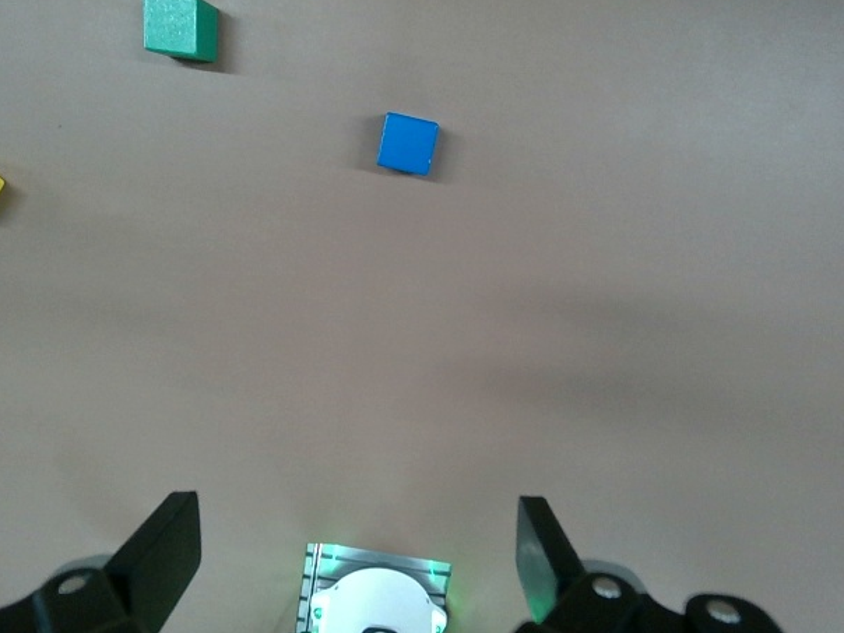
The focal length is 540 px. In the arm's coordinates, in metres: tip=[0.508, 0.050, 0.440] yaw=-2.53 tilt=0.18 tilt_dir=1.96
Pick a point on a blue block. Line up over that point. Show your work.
Blue block: at (407, 137)
Spot straight below the gripper: (401, 247)
Error right in the image ≈ 0.008 m
Error up in the image ≈ 0.113 m
Image right, in the arm's axes = (cos(yaw), sin(yaw)) = (cos(-2.53), sin(-2.53)) = (-0.819, -0.574)
Image up, in the arm's axes = (-sin(yaw), cos(yaw)) = (0.574, -0.819)
Move = error right × image right + error up × image up = 0.008 × (-0.819, -0.574) + 0.113 × (0.574, -0.819) = (0.058, -0.097) m
New position = tip + move = (0.508, 0.050) + (0.058, -0.097) = (0.566, -0.047) m
Length of the move = √(0.058² + (-0.097)²) = 0.113 m
Already lined up (within 0.02 m)? 0.113 ≥ 0.02, so no
